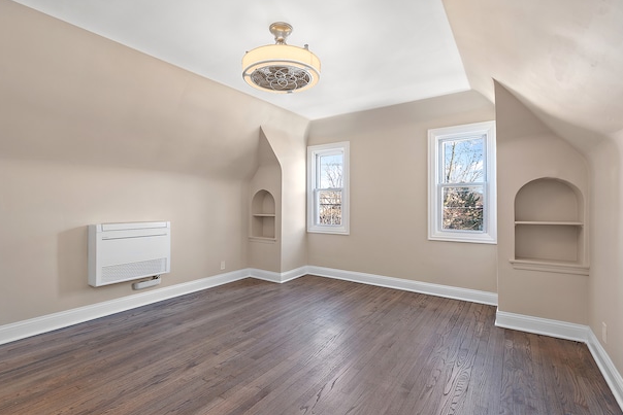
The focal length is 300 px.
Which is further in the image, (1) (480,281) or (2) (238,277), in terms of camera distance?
(2) (238,277)

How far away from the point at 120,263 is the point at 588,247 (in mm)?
4862

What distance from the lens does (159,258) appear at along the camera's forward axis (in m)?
3.90

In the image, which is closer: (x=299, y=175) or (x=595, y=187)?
(x=595, y=187)

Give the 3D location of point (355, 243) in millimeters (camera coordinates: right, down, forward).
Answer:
(725, 599, 5052)

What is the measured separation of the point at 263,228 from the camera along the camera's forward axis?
18.4 ft

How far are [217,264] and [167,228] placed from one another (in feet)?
3.75

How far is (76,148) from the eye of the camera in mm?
3172

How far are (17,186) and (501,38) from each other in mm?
4260

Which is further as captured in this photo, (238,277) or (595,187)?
(238,277)

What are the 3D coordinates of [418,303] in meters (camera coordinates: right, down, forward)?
(1.39, 1.25, 3.98)

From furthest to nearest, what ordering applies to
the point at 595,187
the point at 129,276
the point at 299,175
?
the point at 299,175 > the point at 129,276 > the point at 595,187

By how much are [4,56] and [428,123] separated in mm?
4500

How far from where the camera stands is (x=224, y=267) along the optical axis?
4.97 metres

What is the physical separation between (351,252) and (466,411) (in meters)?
3.22

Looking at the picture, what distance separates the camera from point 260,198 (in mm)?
5534

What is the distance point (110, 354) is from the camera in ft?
8.57

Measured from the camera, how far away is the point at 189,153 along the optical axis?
4.15m

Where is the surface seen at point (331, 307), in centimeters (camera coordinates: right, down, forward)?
(25, 126, 384)

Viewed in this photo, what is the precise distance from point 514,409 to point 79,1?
4.08 metres

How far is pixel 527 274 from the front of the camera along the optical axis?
10.4 ft

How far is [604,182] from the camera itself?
2.47m

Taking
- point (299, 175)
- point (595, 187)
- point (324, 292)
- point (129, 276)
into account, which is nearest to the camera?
point (595, 187)
